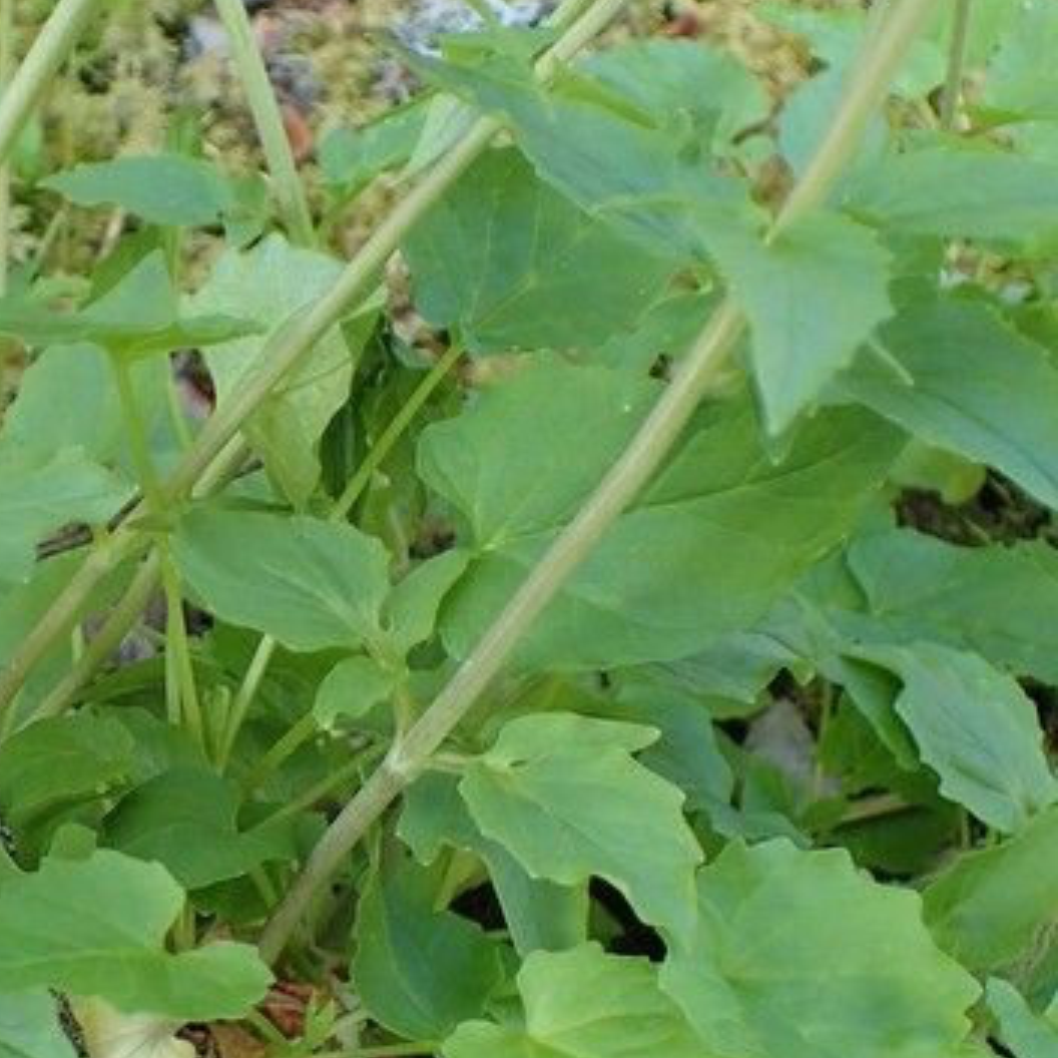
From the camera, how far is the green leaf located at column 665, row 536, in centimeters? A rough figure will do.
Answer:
About 39 cm from the camera.
